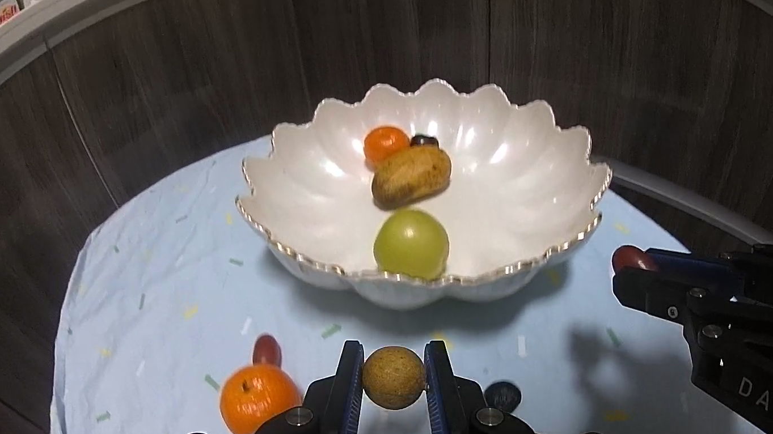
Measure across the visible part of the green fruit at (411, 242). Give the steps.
True size: about 4.6 cm
Edges: (377, 235), (448, 250)
Apparent size = sqrt((448 - 377)^2 + (250 - 235)^2) = 73 px
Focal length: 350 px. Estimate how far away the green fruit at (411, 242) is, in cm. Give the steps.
Depth = focal length * true size / apparent size = 350 * 4.6 / 73 = 22.1 cm
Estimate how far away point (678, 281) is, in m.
0.100
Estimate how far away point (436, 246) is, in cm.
21.2
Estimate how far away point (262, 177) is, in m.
0.264
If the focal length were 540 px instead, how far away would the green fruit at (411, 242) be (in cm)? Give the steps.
Depth = focal length * true size / apparent size = 540 * 4.6 / 73 = 34.0 cm
